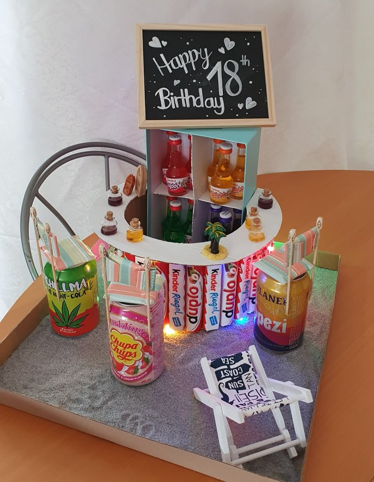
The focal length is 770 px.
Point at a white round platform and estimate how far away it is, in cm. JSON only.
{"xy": [183, 249], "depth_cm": 99.4}
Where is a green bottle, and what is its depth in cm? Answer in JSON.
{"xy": [188, 223], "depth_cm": 115.5}
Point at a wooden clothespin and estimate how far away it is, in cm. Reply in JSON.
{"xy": [105, 282], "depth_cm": 92.7}
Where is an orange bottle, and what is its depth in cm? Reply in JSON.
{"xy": [222, 177], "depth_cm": 106.9}
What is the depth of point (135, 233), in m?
1.003
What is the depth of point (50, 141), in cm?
136.5
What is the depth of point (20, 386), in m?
0.952
